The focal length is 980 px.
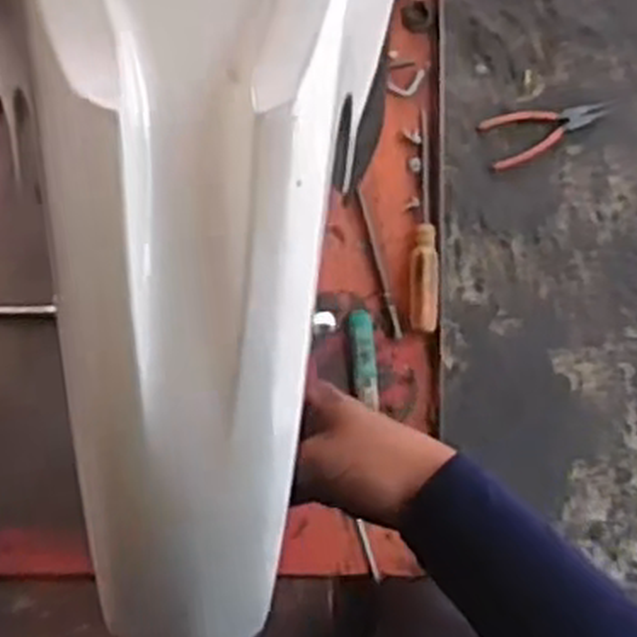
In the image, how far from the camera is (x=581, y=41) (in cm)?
156.5

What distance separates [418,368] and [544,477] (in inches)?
20.92

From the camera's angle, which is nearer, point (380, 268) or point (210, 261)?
point (210, 261)

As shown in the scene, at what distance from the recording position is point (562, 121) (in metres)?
1.536

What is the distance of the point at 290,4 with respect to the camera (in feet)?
1.357

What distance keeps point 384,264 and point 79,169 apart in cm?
68.8

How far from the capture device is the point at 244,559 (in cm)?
45.2

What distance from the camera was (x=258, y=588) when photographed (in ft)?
1.534

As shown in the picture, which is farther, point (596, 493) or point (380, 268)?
point (596, 493)

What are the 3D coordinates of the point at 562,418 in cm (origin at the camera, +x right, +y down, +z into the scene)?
(37.1, 15.2, 152.0)

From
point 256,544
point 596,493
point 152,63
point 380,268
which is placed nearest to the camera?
point 152,63

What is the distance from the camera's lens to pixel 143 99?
397 mm

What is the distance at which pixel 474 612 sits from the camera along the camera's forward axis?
540mm

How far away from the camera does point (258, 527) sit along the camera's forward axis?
44.8cm

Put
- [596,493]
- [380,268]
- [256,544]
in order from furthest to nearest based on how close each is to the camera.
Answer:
[596,493] → [380,268] → [256,544]

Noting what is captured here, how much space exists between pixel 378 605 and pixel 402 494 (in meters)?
0.555

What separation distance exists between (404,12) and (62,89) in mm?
769

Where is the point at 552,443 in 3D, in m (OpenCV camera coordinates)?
(0.354, 0.190, 1.512)

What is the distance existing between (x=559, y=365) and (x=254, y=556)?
1.135 m

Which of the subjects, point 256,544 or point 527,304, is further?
point 527,304

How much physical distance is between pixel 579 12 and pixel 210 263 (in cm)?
132.2

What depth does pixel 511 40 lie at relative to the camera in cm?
157.0

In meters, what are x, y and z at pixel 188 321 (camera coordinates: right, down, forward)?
(-0.054, 0.001, 0.409)
